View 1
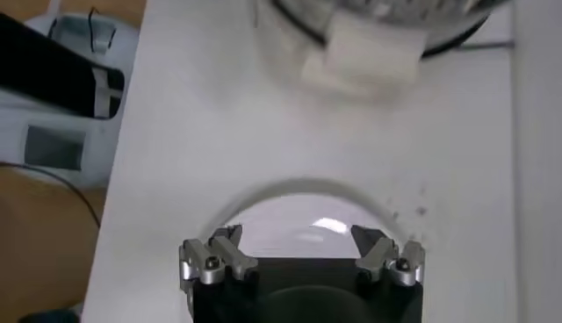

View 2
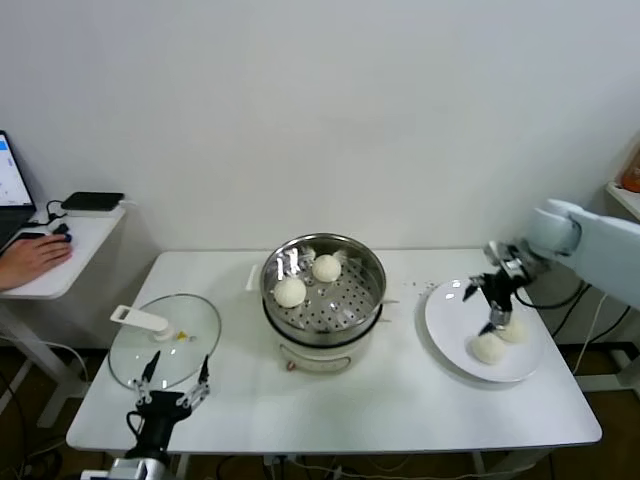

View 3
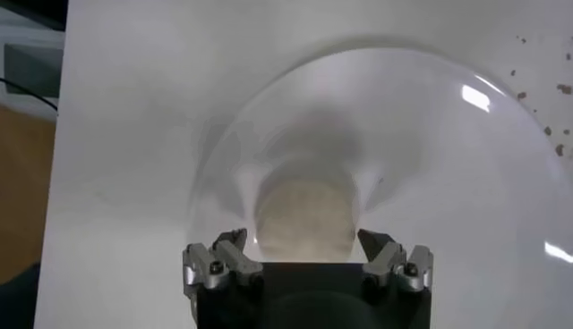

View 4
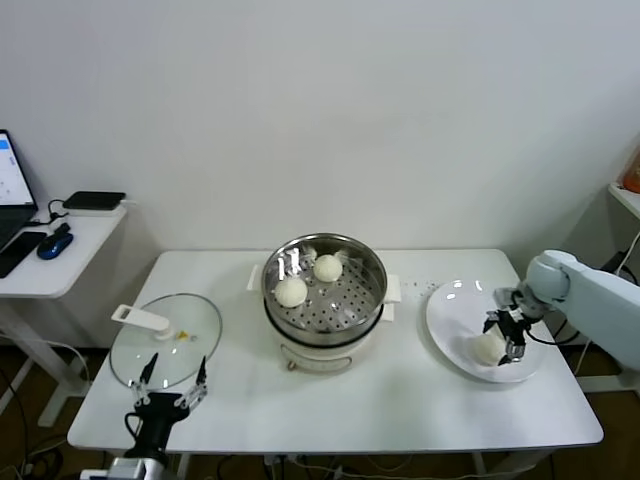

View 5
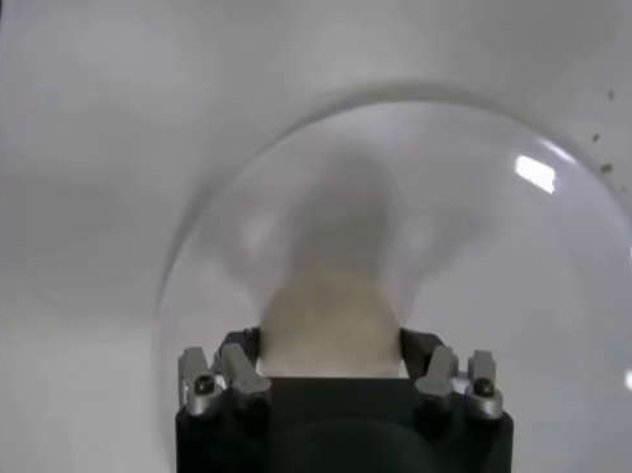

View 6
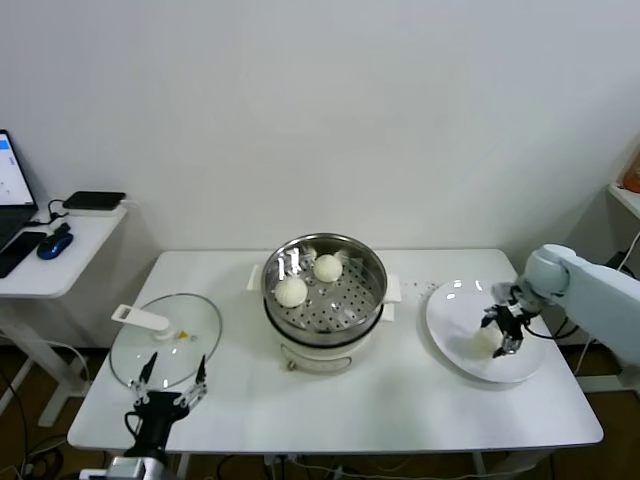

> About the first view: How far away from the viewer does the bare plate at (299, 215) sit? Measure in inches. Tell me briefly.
Roughly 15.4 inches.
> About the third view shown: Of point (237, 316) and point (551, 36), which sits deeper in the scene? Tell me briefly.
I'd go with point (551, 36).
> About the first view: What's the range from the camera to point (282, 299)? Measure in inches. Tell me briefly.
About 5.1 inches from the camera.
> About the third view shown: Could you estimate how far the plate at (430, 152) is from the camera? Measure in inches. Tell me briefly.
The camera is 10.0 inches from the plate at (430, 152).
